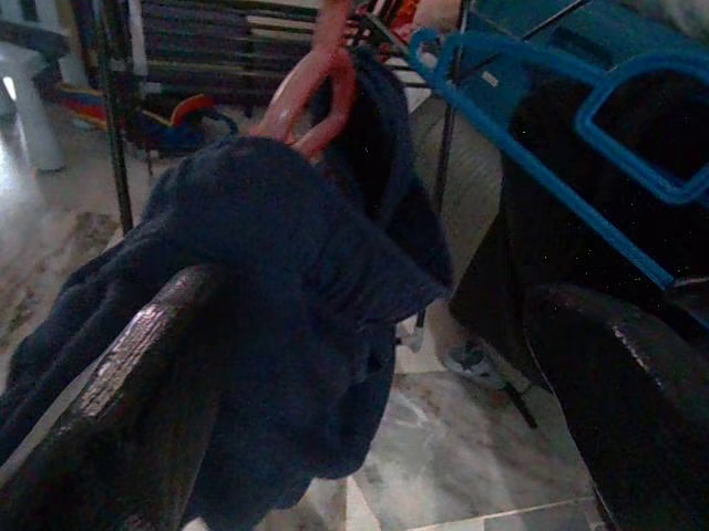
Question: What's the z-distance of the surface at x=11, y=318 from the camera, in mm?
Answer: 763 millimeters

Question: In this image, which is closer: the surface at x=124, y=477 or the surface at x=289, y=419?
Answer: the surface at x=124, y=477

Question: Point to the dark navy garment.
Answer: x=256, y=299

